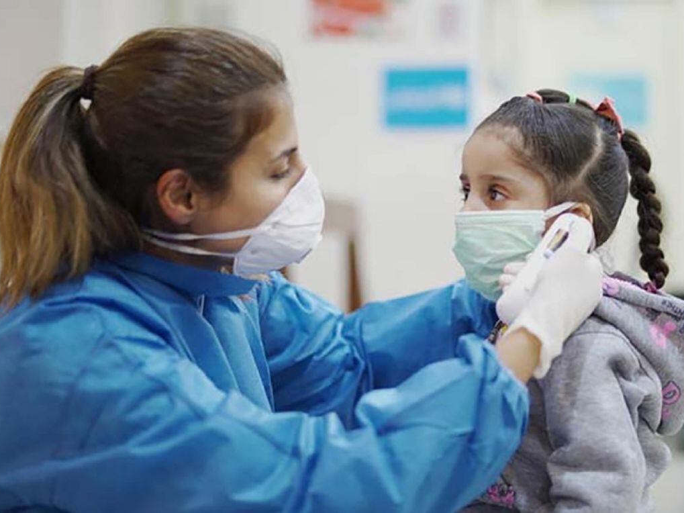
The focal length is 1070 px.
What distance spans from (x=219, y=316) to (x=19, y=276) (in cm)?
28

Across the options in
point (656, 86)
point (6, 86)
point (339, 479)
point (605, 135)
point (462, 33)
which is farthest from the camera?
point (656, 86)

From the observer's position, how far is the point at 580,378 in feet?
3.94

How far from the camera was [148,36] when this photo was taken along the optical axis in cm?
121

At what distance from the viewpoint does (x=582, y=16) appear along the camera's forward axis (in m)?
6.17

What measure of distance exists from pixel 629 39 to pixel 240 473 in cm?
559

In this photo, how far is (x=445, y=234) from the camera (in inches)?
146

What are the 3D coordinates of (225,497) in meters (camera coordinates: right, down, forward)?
(-0.11, 0.23, 1.04)

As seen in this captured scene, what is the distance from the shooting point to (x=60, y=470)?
1.06 meters

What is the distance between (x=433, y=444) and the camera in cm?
105

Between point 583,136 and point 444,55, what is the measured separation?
8.09ft

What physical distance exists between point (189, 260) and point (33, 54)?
6.12ft

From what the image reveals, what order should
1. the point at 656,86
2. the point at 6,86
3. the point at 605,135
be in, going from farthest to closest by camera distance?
the point at 656,86 > the point at 6,86 > the point at 605,135

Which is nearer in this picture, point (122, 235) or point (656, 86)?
point (122, 235)

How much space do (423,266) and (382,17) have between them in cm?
88

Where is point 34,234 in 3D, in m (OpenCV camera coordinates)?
(-0.33, -0.02, 1.16)

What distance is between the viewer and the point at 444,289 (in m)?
1.54

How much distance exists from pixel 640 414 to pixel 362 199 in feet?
8.20

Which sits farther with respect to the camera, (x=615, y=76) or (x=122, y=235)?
(x=615, y=76)

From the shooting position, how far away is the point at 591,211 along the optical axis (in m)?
1.32

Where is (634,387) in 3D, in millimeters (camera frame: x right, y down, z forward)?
(336, 150, 1228)

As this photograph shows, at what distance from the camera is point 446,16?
3.73m

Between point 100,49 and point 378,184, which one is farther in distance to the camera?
point 378,184
